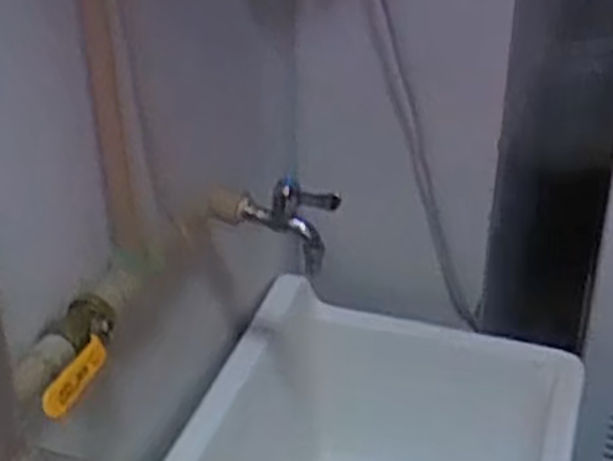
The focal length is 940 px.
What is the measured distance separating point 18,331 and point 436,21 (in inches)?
28.75

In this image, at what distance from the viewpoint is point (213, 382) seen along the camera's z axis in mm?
1183

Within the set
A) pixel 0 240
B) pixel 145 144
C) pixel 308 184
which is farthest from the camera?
pixel 308 184

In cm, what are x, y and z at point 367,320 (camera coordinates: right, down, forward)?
(8.1, 12.0, 125.5)

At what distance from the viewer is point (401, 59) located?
1361 mm

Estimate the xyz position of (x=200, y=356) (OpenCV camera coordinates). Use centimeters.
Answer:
(-12.9, 15.1, 113.2)

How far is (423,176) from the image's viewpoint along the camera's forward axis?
2.013 meters

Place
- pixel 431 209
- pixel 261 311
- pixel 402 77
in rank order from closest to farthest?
pixel 261 311 → pixel 402 77 → pixel 431 209

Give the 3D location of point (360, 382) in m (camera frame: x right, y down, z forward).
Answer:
(0.071, 0.201, 1.244)

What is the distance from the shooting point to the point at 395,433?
1244mm

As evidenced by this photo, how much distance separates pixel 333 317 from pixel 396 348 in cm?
9.2

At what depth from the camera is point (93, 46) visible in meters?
0.767

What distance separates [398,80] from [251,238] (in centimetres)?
47.4

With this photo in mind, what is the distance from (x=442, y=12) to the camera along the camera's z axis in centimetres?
117.7

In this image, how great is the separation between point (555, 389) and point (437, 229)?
109.8 centimetres

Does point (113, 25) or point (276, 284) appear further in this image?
point (276, 284)

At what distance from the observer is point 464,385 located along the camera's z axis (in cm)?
123.6

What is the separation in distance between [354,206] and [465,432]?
0.905 meters

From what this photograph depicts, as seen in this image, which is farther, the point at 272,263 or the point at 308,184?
the point at 308,184

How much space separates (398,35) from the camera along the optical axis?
1250 mm

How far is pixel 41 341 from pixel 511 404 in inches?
27.69

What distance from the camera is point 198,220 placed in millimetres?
897

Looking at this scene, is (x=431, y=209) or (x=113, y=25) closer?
(x=113, y=25)
